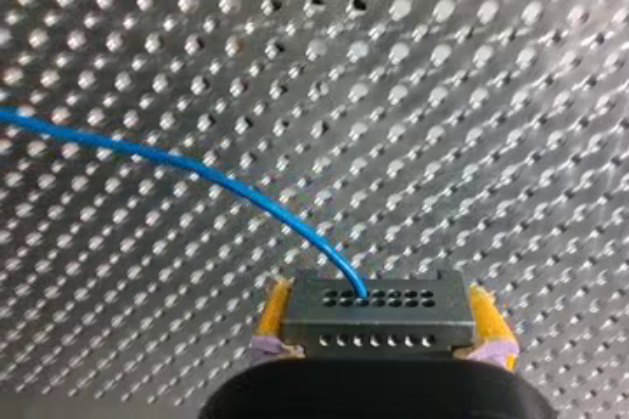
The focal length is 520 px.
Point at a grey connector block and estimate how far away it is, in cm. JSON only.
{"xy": [413, 320], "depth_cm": 11.4}
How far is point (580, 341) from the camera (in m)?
0.32
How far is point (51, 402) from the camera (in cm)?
39.4
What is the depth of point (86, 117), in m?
0.28
